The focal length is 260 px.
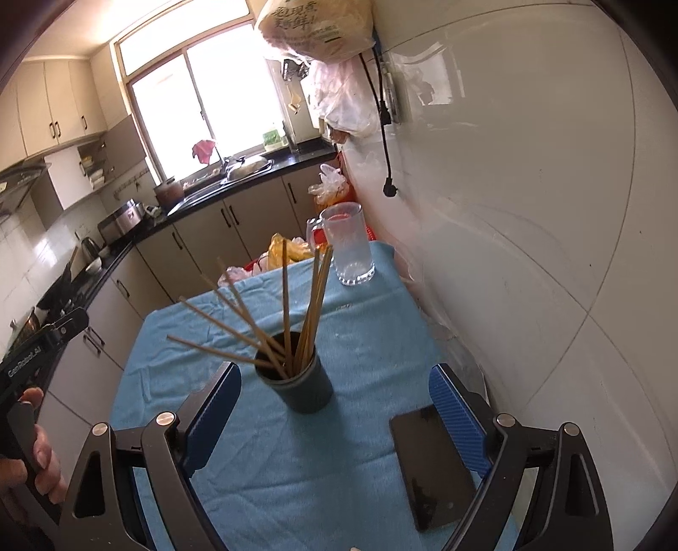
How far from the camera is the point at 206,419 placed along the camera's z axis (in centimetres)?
7.6

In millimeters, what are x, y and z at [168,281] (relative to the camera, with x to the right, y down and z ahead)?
(-1155, -84, 1559)

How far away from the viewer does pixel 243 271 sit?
100.6cm

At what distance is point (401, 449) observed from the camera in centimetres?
26.7

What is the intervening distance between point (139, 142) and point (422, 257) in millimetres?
2138

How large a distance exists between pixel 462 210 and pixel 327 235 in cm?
25.0

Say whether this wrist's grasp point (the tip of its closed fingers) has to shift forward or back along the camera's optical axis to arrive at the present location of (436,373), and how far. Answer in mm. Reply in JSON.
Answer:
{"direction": "back", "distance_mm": 23}

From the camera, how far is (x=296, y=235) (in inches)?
61.80

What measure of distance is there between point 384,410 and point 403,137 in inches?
20.69

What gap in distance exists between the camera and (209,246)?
1.48 m

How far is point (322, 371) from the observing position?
324 millimetres

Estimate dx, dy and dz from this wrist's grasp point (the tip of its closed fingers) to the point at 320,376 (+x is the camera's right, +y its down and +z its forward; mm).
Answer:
(-18, 67, 186)

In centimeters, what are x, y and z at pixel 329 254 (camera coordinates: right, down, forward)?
(-0.4, -3.9, 26.2)

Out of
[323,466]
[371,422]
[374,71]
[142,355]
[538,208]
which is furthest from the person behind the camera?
[142,355]

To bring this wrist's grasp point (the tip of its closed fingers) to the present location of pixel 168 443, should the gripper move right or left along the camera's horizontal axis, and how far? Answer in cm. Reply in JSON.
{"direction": "left", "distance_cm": 5.2}

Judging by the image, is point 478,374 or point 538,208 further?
point 478,374

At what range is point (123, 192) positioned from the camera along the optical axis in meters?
1.50

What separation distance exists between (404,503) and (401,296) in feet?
1.15

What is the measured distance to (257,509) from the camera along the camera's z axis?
23.9 cm

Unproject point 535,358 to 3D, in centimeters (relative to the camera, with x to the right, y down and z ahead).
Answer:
(28.8, 9.3, 28.1)

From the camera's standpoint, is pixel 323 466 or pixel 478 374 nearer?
pixel 323 466

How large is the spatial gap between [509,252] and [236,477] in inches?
19.30

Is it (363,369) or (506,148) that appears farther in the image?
(363,369)

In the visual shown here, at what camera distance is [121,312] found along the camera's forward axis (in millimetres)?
1094

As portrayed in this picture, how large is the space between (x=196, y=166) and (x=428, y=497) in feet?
7.37

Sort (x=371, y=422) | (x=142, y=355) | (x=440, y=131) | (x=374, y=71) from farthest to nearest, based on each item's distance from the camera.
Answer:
1. (x=142, y=355)
2. (x=374, y=71)
3. (x=440, y=131)
4. (x=371, y=422)

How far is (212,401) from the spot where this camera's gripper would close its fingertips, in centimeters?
6.6
